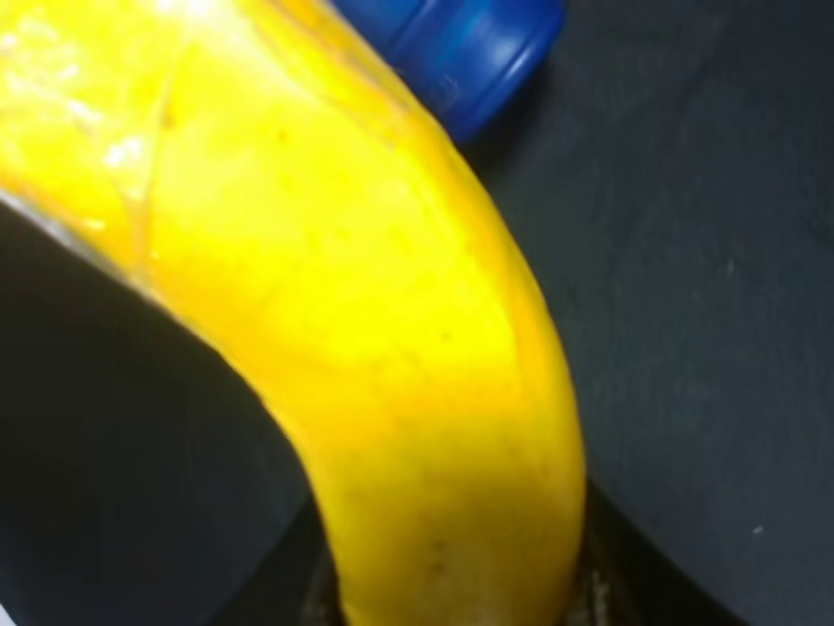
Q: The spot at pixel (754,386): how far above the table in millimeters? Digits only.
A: 0
